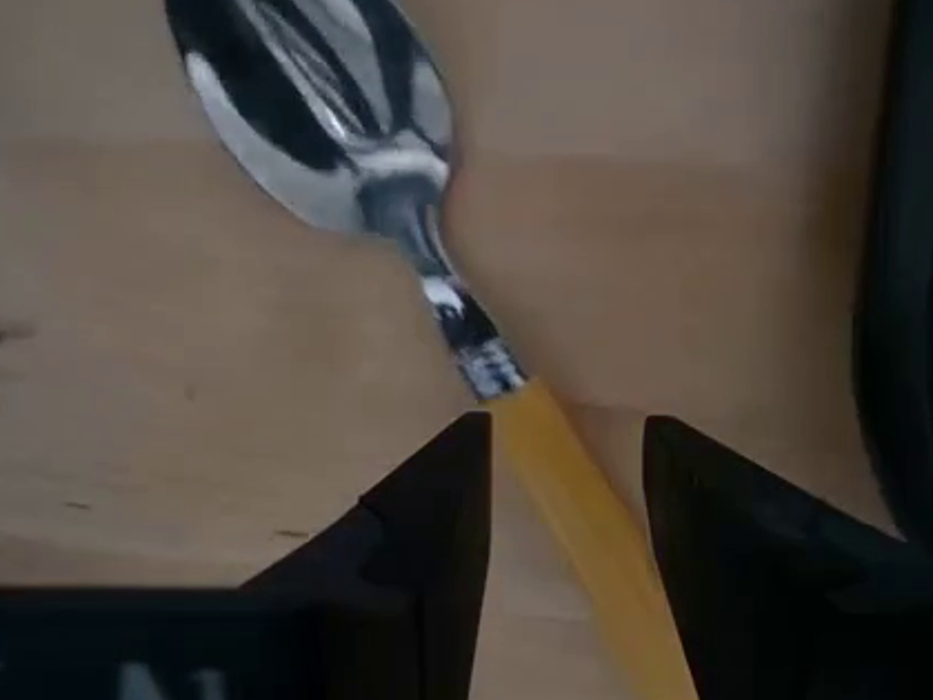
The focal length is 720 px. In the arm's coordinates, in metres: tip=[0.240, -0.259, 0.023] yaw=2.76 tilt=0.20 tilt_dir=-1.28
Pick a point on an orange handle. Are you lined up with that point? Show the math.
Orange handle: pixel (560, 465)
Where the gripper would land: (584, 380)
Gap right in the image ≈ -0.004 m
Gap up in the image ≈ -0.017 m
Image right, in the arm's axes = (cos(yaw), sin(yaw)) = (cos(2.76), sin(2.76)) = (-0.928, 0.372)
Image up, in the arm's axes = (-sin(yaw), cos(yaw)) = (-0.372, -0.928)
Move = gap right · image right + gap up · image up = -0.004 · (-0.928, 0.372) + (-0.017) · (-0.372, -0.928) = (0.010, 0.014) m
Target = tip + move = (0.240, -0.259) + (0.010, 0.014) = (0.250, -0.245) m
Distance to move = √(0.010² + 0.014²) = 0.017 m
Lined up (within 0.02 m)? 0.017 < 0.02, so yes
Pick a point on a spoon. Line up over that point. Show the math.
Spoon: pixel (316, 87)
Where the gripper would land: (584, 380)
Gap right in the image ≈ -0.054 m
Gap up in the image ≈ 0.059 m
Image right, in the arm's axes = (cos(yaw), sin(yaw)) = (cos(2.76), sin(2.76)) = (-0.928, 0.372)
Image up, in the arm's axes = (-sin(yaw), cos(yaw)) = (-0.372, -0.928)
Move = gap right · image right + gap up · image up = -0.054 · (-0.928, 0.372) + 0.059 · (-0.372, -0.928) = (0.028, -0.075) m
Target = tip + move = (0.240, -0.259) + (0.028, -0.075) = (0.268, -0.334) m
Distance to move = √(0.028² + (-0.075)²) = 0.080 m
Lined up before the move (within 0.02 m)? 0.080 ≥ 0.02, so no
